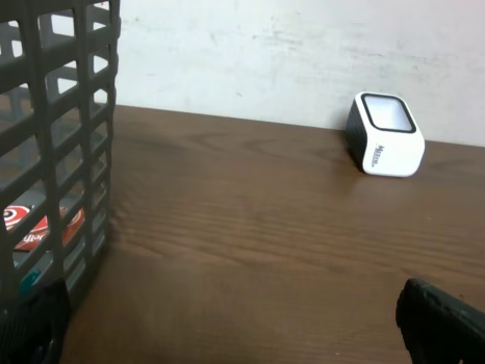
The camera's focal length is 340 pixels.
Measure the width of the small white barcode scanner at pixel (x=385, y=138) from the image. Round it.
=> About 0.12 m, judging by the image.
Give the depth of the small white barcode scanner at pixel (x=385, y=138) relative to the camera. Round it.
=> The depth is 0.47 m.
